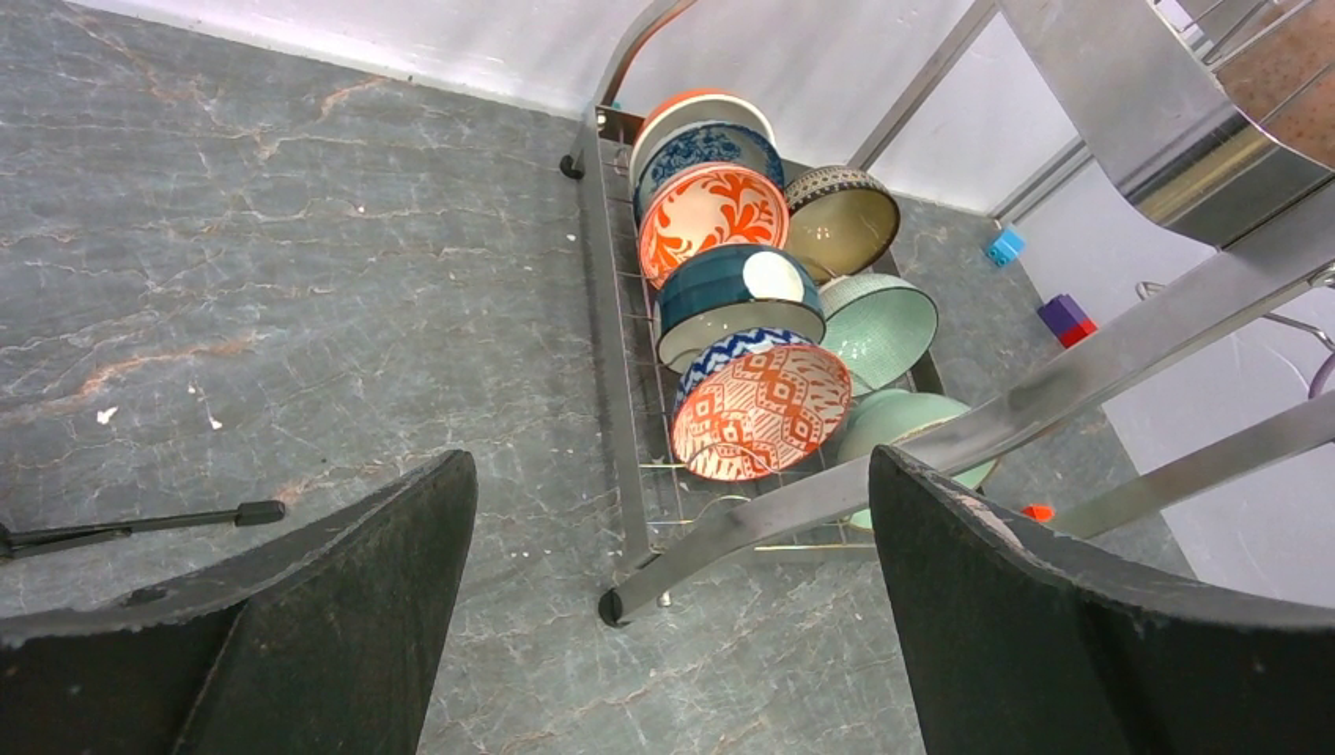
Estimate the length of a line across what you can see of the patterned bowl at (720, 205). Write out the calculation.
True span ~ 10.7 cm
Opposite edges: (640, 239), (780, 192)
Span in the image = sqrt((780 - 640)**2 + (239 - 192)**2) = 148 px
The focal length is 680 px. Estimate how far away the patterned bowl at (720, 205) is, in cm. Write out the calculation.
Depth = focal length * true span / span in the image = 680 * 10.7 / 148 = 49.2 cm
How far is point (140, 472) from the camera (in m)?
0.34
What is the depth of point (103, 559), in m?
0.32
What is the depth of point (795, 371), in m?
0.46
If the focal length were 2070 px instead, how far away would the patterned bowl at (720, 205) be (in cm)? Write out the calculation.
Depth = focal length * true span / span in the image = 2070 * 10.7 / 148 = 149.7 cm
